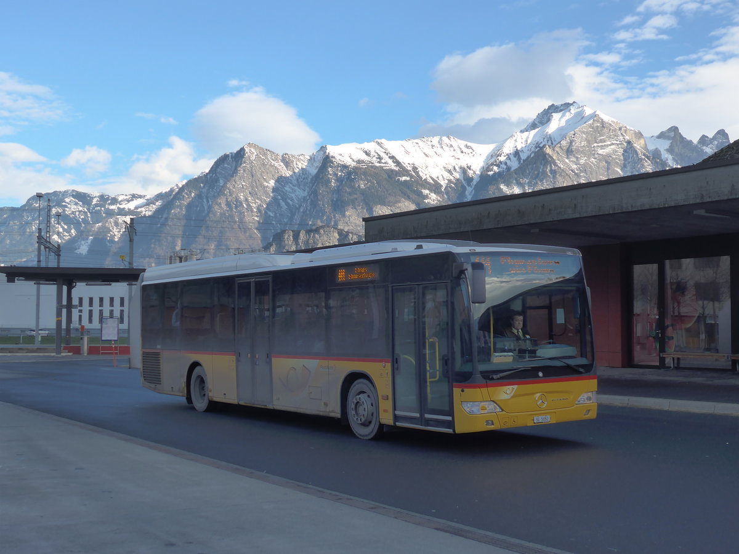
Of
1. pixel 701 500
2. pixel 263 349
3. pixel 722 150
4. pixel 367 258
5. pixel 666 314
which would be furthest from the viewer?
pixel 722 150

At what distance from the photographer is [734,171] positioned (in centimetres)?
1605

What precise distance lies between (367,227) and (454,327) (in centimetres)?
1637

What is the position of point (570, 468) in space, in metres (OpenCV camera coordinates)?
(2.27, 2.17, 9.37)

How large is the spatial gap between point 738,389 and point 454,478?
1090 centimetres

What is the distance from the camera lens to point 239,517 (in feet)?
22.3

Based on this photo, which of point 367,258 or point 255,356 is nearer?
point 367,258

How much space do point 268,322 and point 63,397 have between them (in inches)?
333

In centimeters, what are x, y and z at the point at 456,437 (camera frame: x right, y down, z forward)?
(130, 241, 1247)

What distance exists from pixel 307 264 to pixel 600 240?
44.5ft

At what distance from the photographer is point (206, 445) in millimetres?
11852

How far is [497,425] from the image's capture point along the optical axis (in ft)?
34.0

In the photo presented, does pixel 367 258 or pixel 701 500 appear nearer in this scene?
pixel 701 500

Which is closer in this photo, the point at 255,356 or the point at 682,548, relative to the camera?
the point at 682,548

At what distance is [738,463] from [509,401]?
8.84ft

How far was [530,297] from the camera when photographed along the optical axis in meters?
10.9

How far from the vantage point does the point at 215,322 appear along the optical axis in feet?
51.4

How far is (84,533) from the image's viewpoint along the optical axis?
6.25 metres

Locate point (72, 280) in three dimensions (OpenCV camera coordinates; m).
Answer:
(-18.57, 0.21, 51.94)

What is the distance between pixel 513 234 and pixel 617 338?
4903 mm

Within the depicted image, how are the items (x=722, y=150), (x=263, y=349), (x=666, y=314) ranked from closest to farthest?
(x=263, y=349) → (x=666, y=314) → (x=722, y=150)

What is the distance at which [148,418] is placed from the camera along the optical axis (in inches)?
612

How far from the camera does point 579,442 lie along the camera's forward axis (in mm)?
11398
